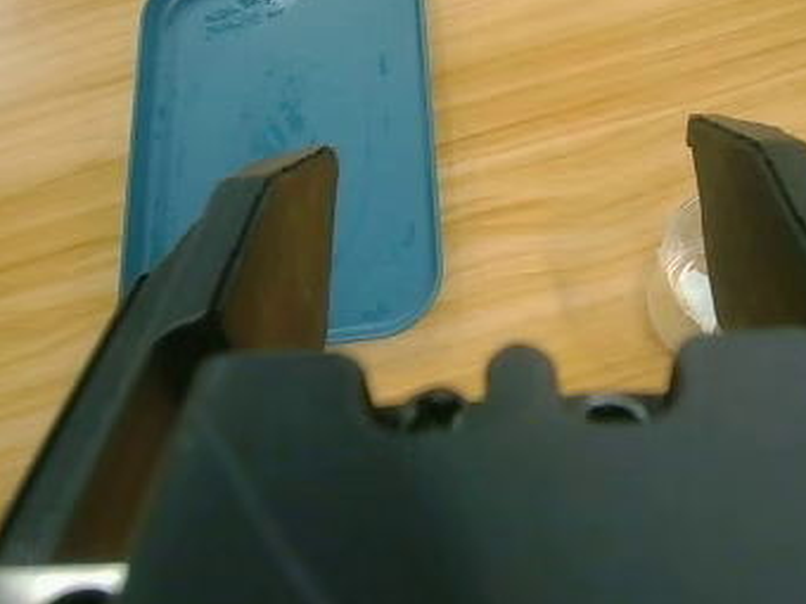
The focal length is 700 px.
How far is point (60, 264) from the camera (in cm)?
38.9
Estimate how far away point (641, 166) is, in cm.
37.8
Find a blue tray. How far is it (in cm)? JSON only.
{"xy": [278, 53], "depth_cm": 41.6}
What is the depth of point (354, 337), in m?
0.358
